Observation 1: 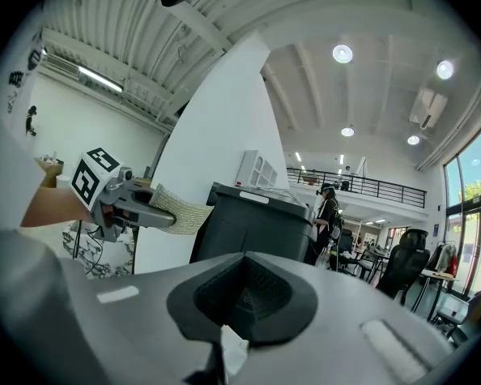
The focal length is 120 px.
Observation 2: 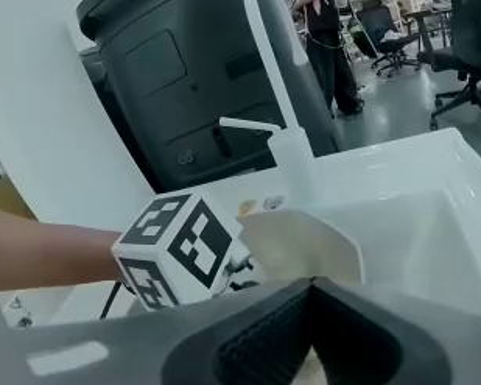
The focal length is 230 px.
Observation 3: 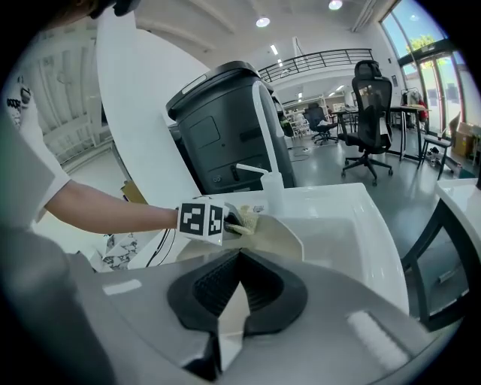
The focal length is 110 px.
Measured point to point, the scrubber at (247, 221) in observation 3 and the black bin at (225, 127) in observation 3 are 0.41 metres apart.
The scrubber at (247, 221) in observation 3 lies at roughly 0.32 metres from the camera.
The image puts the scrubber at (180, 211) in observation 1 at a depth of 0.21 metres.
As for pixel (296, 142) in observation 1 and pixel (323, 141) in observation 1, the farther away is pixel (296, 142) in observation 1.
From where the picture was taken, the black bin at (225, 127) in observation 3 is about 0.47 metres away.
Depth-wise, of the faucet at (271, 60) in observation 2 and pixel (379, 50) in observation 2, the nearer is the faucet at (271, 60) in observation 2.
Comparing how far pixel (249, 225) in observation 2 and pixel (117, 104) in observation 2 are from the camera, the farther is pixel (117, 104) in observation 2.
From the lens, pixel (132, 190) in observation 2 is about 0.63 metres away.
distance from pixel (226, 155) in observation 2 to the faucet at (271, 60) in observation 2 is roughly 0.38 metres
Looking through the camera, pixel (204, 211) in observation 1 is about 0.24 metres away.
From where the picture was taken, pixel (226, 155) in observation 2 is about 0.62 metres away.
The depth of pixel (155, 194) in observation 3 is 0.46 metres.
